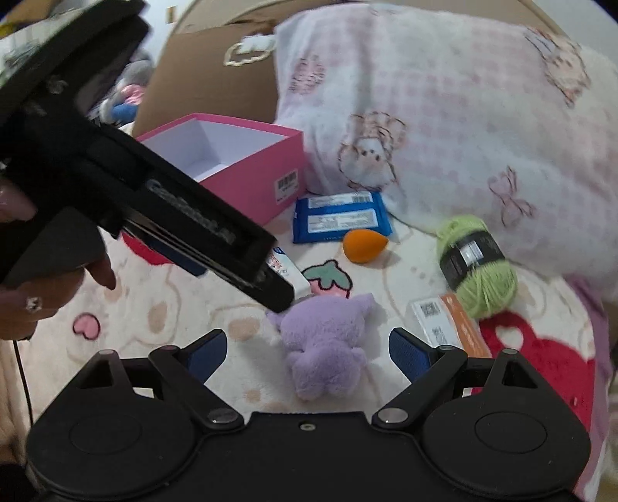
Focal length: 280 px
Quick check: how far is the surface at (x=300, y=340) from the surface at (x=437, y=181)?
0.259 m.

Quick check: how far is the surface at (x=70, y=355) from the surface at (x=293, y=117)?
0.448 m.

Quick check: how far is the surface at (x=297, y=227) from the surface at (x=288, y=232)?
0.015 m.

Please tell me the depth of the surface at (x=437, y=181) as seen from the camera.
0.336 m.

For the surface at (x=293, y=117) and the surface at (x=314, y=347), whose distance to the camera is larger?
The surface at (x=293, y=117).

What's the range from the camera to the surface at (x=297, y=227)?
0.367 m.

Assess if the surface at (x=288, y=232) is at a larger distance from the camera than the surface at (x=300, y=340).
Yes.

Can you tell how far the surface at (x=70, y=355) is from the camera?
0.233 m.

